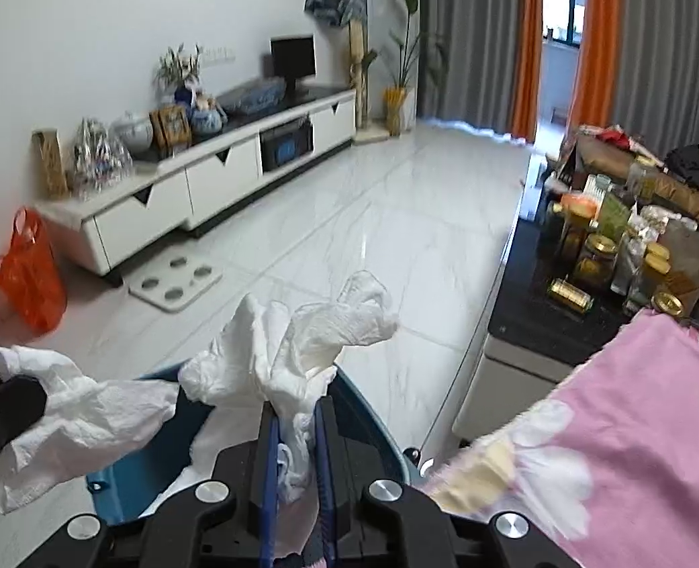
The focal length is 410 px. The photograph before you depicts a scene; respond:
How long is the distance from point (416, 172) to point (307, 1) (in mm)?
1493

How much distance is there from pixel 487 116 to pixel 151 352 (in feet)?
11.223

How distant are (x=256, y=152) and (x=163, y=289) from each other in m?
0.872

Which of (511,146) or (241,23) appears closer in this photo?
(241,23)

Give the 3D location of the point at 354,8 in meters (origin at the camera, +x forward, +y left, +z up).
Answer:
(2.630, -0.115, 2.093)

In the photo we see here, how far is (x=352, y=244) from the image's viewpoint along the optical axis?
1768 mm

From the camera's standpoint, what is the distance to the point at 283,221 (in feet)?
6.214

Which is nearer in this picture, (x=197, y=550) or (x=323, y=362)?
(x=197, y=550)

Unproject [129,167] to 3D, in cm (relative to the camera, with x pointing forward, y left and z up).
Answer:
(144.8, 86.9, 48.9)

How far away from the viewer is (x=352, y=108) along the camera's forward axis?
9.034 feet

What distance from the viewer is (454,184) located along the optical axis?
7.793 feet

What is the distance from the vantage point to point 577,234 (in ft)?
3.134

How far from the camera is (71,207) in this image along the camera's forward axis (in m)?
1.234

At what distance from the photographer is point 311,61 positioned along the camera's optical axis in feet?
8.336

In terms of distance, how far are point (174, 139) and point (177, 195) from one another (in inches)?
11.27

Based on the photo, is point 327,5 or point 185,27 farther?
point 327,5

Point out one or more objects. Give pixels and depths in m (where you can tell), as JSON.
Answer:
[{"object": "crumpled tissue", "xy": [290, 352], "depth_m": 0.127}, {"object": "blue bin", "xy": [373, 432]}, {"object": "pink flowered blanket", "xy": [659, 452]}]

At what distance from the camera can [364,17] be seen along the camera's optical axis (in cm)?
272.2
